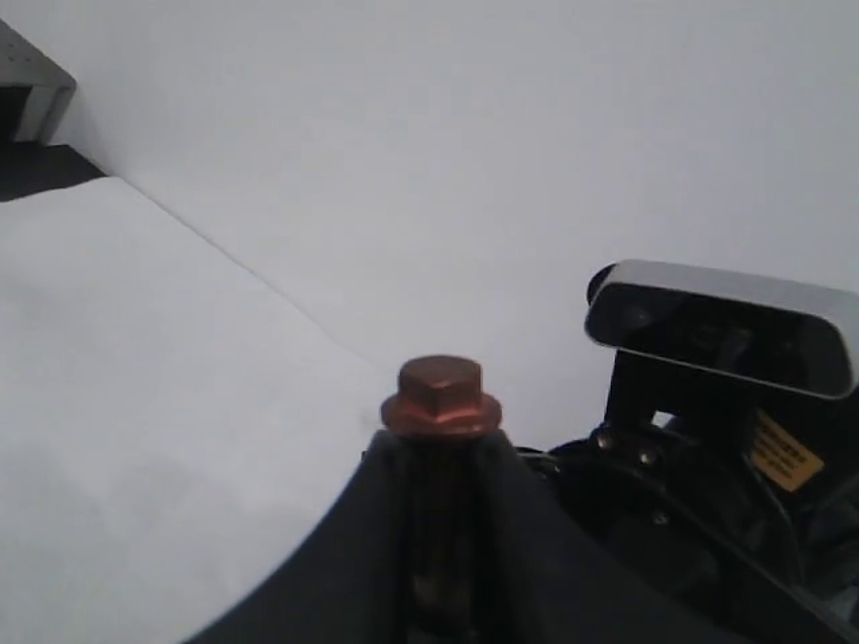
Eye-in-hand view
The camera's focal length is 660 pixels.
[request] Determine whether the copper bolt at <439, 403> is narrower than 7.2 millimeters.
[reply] No.
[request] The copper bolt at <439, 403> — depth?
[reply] 0.11 meters.
